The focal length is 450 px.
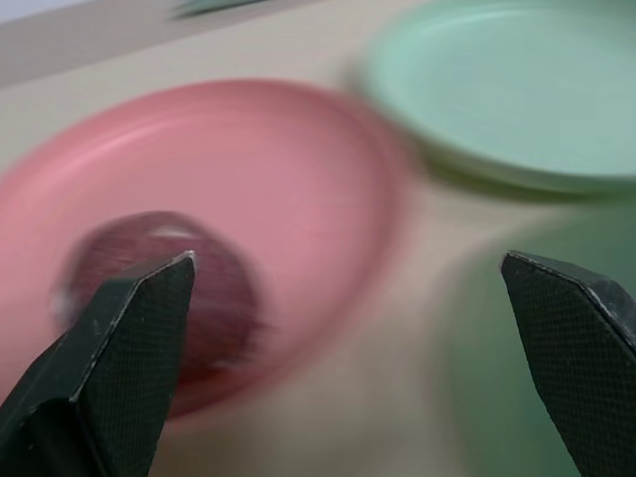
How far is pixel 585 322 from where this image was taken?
7.3 cm

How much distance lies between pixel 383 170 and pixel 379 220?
0.092ft

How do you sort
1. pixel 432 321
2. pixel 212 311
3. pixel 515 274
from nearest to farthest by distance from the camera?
pixel 515 274 < pixel 212 311 < pixel 432 321

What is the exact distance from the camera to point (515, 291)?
3.87 inches

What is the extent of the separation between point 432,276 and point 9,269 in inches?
7.10

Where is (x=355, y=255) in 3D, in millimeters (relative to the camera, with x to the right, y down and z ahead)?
(15, 7, 174)

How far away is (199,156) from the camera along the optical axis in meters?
0.24

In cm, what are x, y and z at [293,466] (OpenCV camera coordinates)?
(-0.7, 6.7, 13.1)

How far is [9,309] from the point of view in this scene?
17.6 centimetres

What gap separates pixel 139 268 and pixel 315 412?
0.08 metres

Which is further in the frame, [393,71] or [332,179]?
[393,71]

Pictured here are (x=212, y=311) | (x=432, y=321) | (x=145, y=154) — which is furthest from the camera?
(x=145, y=154)

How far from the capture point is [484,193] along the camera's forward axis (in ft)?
0.65

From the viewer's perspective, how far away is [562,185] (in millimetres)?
180

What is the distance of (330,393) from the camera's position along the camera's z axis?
0.476 feet

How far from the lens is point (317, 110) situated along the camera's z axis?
0.24m

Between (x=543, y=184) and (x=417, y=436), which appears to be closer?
(x=417, y=436)

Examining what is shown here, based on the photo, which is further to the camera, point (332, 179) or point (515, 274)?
point (332, 179)

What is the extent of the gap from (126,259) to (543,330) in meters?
0.12

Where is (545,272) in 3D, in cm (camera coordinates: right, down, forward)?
(4.3, 0.6, 8.5)

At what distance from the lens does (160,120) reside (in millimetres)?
258

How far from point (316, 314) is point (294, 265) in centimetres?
2.7

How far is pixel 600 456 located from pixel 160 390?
0.242 ft
